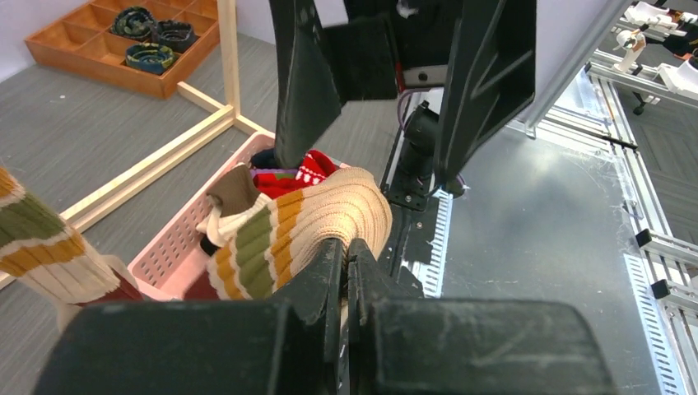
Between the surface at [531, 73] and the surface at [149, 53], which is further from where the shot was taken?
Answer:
surface at [149, 53]
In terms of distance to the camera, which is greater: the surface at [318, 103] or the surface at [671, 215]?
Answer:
surface at [671, 215]
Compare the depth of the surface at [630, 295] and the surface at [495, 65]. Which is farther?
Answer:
surface at [630, 295]
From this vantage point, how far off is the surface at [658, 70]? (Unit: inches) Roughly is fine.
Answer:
46
